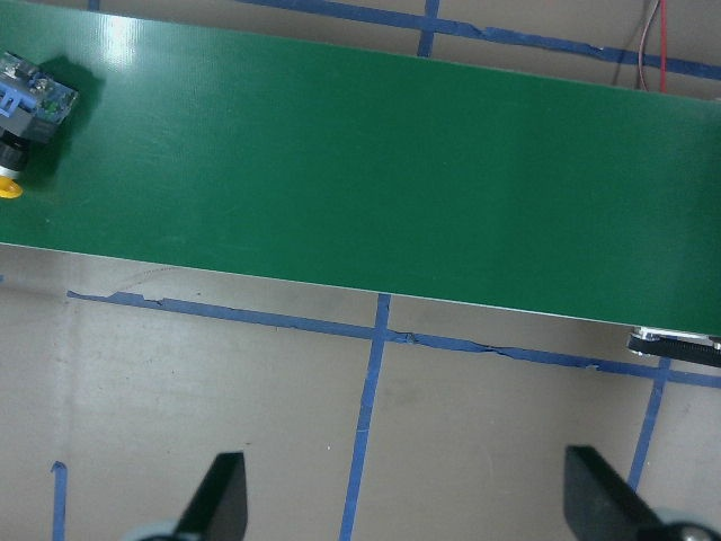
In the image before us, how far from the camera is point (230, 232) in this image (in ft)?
1.12

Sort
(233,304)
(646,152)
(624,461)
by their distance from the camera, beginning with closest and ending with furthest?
(646,152), (233,304), (624,461)

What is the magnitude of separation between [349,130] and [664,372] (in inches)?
12.99

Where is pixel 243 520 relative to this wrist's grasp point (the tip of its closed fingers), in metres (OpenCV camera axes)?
(-0.044, 0.011, -0.017)

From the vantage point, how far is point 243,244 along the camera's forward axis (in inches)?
13.43

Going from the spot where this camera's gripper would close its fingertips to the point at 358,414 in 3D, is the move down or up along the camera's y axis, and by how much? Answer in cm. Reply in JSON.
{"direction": "down", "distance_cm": 6.3}

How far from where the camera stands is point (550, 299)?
0.35 meters

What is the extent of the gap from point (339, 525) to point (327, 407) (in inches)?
4.40

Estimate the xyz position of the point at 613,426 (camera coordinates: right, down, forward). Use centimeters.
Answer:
(21.3, 13.3, 44.5)

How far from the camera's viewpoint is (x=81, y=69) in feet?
1.06

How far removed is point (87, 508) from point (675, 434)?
1.683 feet

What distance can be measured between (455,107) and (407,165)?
46 millimetres

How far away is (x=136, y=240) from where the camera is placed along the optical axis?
340mm

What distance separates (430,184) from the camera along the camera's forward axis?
1.109ft

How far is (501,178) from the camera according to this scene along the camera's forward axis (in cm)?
33.8

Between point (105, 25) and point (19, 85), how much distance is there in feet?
0.20

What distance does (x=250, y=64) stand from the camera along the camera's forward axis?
324 millimetres

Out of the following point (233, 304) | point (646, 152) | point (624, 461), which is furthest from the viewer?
point (624, 461)

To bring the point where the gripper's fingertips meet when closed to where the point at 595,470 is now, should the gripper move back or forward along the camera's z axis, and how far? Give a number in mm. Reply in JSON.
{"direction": "back", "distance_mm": 32}

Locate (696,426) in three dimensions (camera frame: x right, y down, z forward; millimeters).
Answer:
(286, 133, 446)

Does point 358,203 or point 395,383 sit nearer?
point 358,203

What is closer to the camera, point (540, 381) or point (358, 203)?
point (358, 203)

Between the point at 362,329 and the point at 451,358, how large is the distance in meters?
0.08

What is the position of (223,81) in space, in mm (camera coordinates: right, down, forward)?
(-87, -118, 326)

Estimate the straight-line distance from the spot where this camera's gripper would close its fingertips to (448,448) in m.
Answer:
0.31

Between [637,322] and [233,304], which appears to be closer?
[637,322]

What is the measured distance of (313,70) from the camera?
326 millimetres
